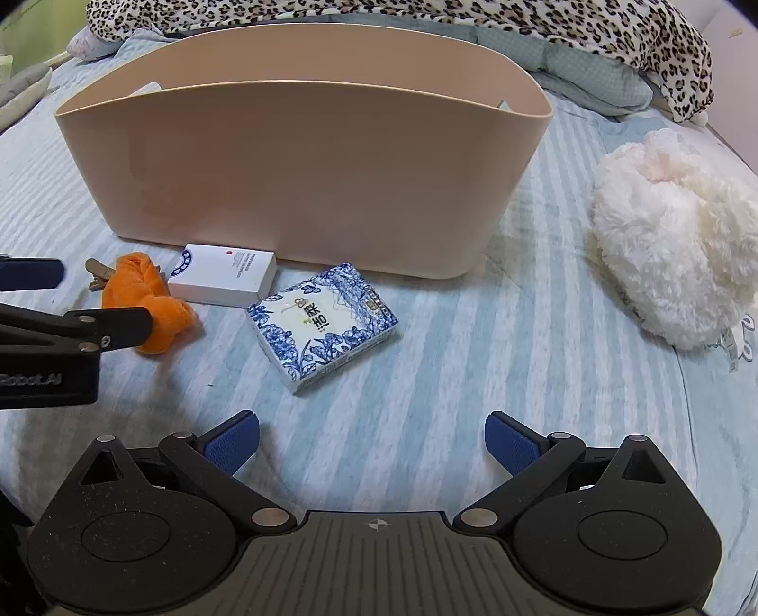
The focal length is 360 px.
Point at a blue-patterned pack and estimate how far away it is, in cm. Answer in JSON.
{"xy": [322, 326], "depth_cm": 16.4}
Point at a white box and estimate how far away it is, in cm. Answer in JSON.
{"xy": [222, 280], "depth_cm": 17.6}
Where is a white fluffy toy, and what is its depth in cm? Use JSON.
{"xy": [672, 236], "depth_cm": 16.9}
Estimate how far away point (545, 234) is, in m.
0.24
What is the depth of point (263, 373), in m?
0.17
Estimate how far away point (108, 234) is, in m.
0.20
